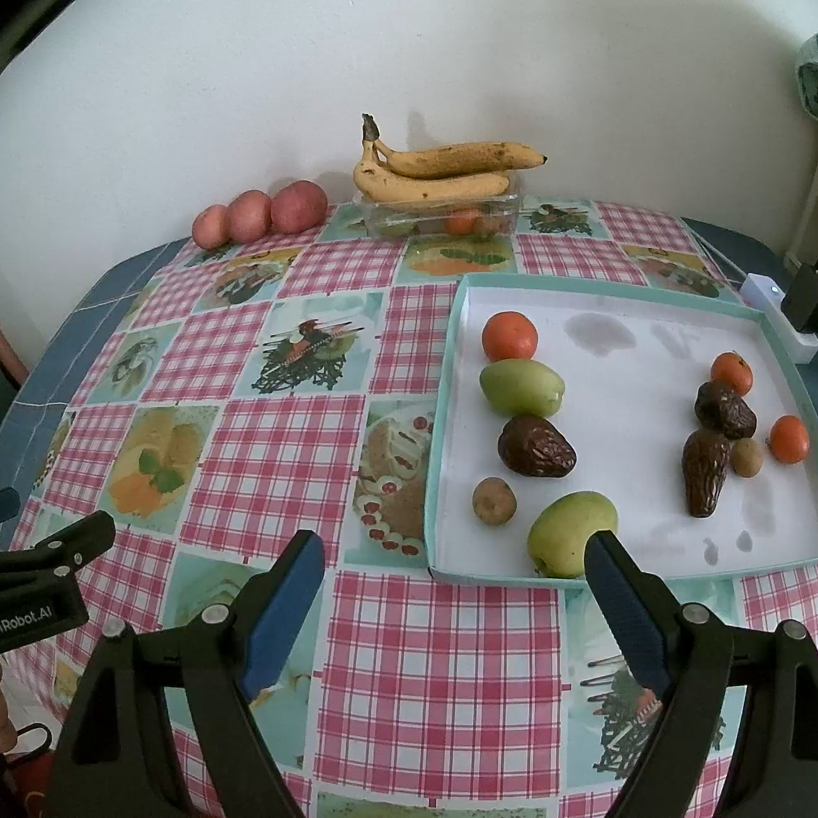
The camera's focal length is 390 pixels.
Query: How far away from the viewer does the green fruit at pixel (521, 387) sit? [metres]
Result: 0.221 m from the camera.
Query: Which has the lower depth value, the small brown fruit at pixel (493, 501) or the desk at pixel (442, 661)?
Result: The desk, by the look of it.
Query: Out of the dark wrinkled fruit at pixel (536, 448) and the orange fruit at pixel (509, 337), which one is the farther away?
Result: Farther: the orange fruit
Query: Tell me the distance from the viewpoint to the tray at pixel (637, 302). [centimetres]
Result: 29.0 cm from the camera.
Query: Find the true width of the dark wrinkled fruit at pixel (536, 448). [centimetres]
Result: 4.4 cm wide.
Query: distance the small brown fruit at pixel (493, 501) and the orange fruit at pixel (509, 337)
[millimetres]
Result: Approximately 110 mm.
